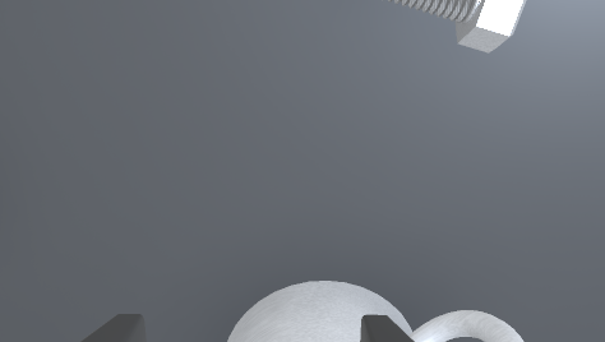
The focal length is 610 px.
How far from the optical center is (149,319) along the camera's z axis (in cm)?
26.1

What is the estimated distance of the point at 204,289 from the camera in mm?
258

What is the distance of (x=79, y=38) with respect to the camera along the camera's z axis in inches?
8.86

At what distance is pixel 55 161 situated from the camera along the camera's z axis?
238mm

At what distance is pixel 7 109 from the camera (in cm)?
23.1

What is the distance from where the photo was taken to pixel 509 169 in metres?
0.248

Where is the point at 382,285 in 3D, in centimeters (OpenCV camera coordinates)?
(3.4, 4.9, 26.1)

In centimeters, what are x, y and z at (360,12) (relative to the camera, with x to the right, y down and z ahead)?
(2.1, -5.8, 22.7)

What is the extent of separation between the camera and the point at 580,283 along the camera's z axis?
0.265 meters

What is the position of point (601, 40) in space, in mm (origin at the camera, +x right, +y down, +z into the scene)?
(112, -49, 234)

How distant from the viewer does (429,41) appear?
9.11 inches

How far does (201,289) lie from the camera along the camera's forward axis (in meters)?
0.258
